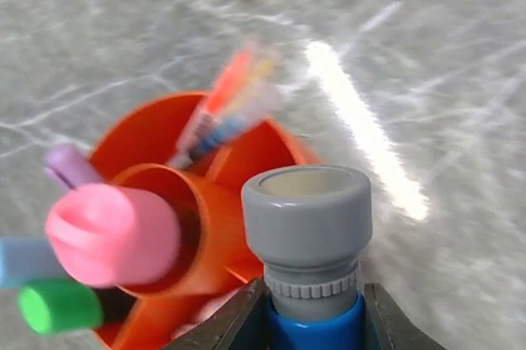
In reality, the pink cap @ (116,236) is 5.1 cm wide.
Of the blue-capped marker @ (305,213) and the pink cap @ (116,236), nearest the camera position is the blue-capped marker.
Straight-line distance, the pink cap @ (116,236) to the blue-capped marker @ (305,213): 11.0 cm.
